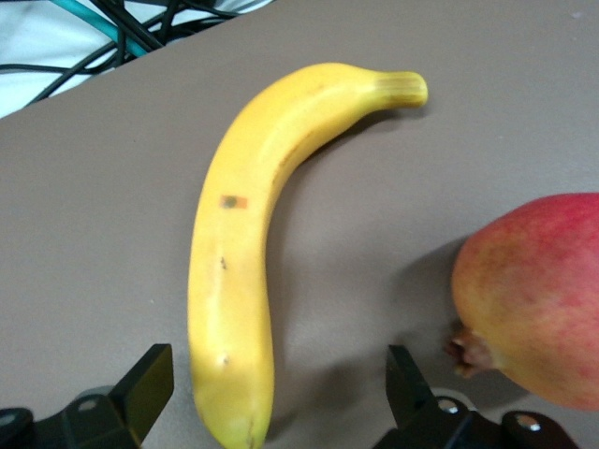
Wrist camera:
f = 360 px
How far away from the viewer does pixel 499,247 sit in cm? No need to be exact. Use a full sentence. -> The camera sees pixel 499,247 at a depth of 12 centimetres.
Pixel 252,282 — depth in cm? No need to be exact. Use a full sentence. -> The camera sees pixel 252,282 at a depth of 15 centimetres.
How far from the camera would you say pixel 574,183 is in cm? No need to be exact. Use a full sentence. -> In camera coordinates, pixel 574,183 has a depth of 18 centimetres.
